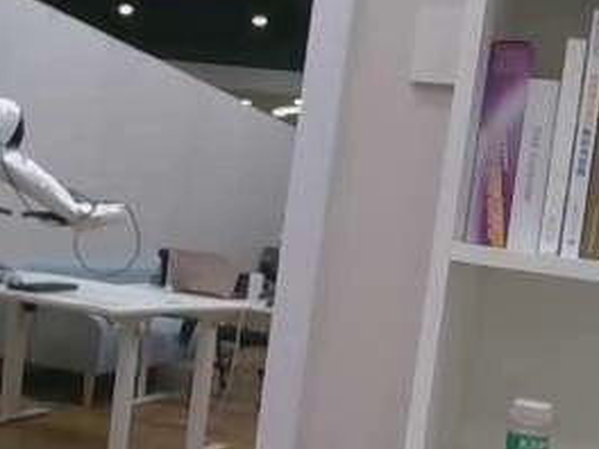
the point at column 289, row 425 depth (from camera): 1.125 meters.
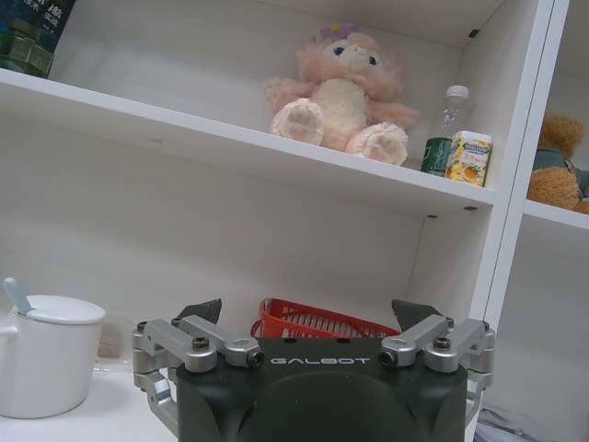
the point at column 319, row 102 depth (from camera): 0.556 meters.
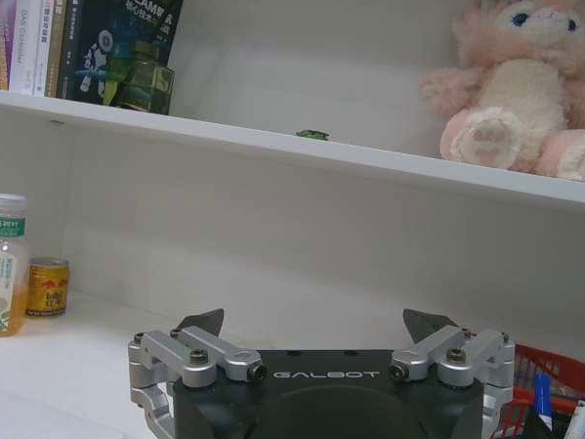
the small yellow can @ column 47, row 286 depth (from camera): 0.620 meters.
